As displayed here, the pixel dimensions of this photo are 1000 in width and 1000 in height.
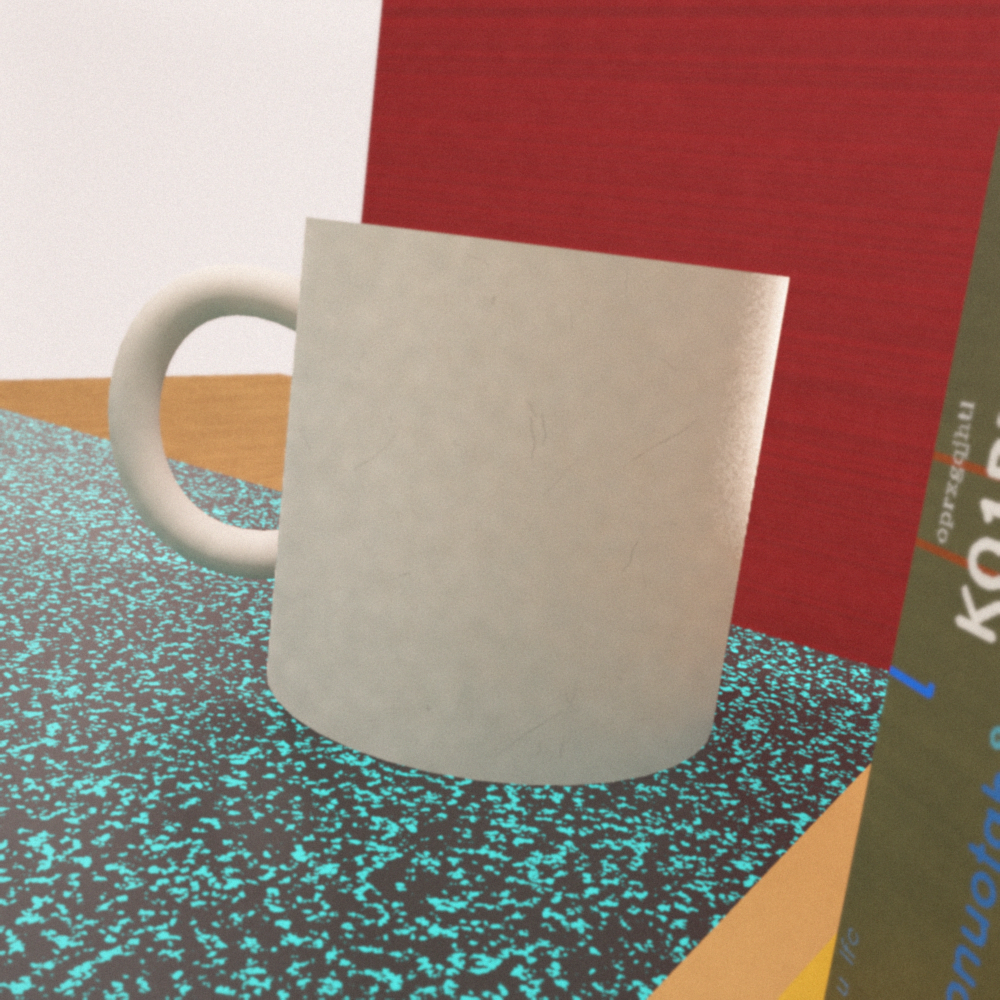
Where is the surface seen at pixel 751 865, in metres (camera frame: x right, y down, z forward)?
(0.039, 0.056, 0.183)

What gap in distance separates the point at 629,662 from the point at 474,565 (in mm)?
32

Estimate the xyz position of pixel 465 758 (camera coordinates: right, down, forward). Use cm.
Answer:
(-0.6, 4.3, 20.0)

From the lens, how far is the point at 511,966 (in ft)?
0.492

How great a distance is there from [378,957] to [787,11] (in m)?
0.522

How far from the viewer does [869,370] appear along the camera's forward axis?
1.819 ft

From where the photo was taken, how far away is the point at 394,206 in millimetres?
701

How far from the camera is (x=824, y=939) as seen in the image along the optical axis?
0.160m

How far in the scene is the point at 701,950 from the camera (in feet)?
0.503

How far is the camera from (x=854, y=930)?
128 millimetres

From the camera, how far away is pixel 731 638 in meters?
0.296

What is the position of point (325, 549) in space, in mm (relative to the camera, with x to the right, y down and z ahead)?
(-30, 9, 207)

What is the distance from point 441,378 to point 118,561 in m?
0.141

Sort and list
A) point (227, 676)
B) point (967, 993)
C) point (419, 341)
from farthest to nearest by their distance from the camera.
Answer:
point (227, 676) → point (419, 341) → point (967, 993)

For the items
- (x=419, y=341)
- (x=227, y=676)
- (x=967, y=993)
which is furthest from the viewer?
(x=227, y=676)

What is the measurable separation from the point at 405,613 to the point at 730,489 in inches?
2.39

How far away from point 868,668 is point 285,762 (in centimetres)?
15.2

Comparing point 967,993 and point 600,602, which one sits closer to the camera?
point 967,993

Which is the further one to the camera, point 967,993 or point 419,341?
point 419,341

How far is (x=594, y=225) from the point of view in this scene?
62.8 centimetres

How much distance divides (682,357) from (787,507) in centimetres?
40.9

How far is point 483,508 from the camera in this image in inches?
7.53
